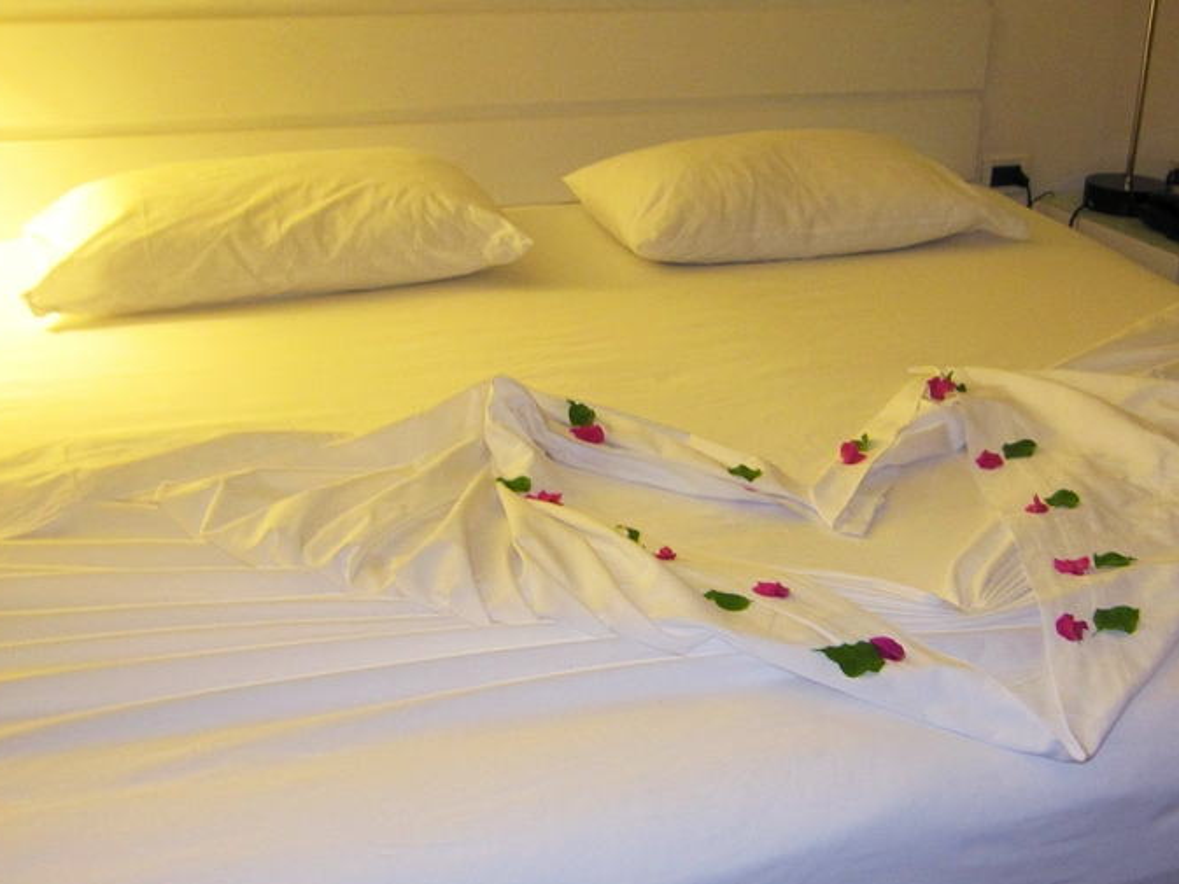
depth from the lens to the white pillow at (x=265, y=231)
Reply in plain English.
The distance from the camera to the white pillow at (x=265, y=231) is 2.19 meters.
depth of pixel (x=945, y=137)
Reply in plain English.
The distance from the camera to pixel (x=945, y=137) is 2.79 meters.
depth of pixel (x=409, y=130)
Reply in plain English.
The distance from the camera to pixel (x=409, y=130) is 2.54 meters.
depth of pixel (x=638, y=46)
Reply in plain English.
The distance from the camera to pixel (x=638, y=46) is 2.59 meters.
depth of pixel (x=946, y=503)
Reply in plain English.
The distance from the camera to pixel (x=946, y=503) is 1.77 meters.
